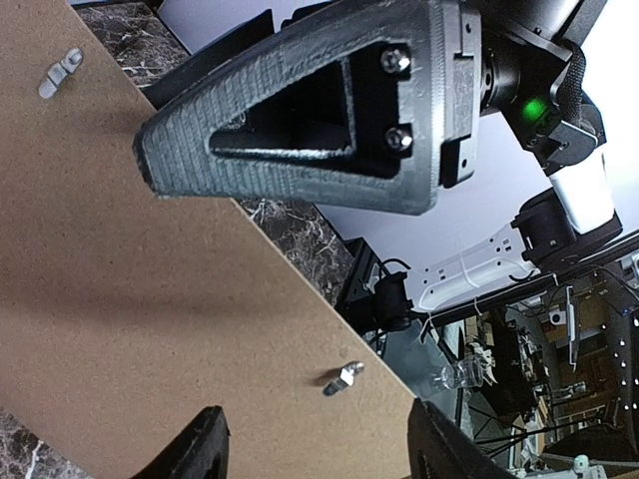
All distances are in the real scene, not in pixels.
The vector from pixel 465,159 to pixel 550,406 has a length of 555.5 centimeters.
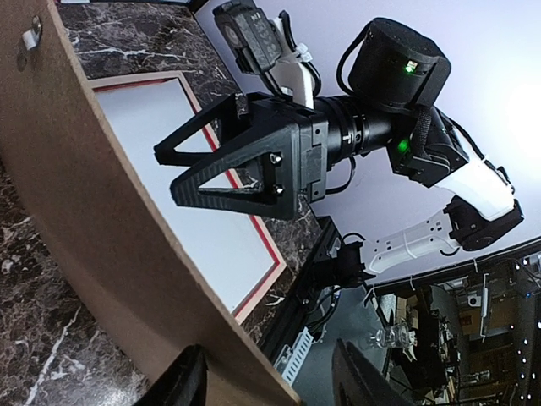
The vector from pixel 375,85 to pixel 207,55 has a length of 54.9 centimeters.
